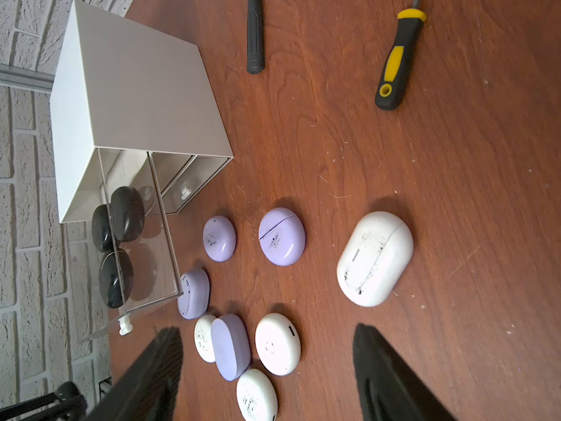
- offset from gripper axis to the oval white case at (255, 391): 1.4 cm to the left, 20.5 cm down
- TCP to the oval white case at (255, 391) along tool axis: 10.1 cm
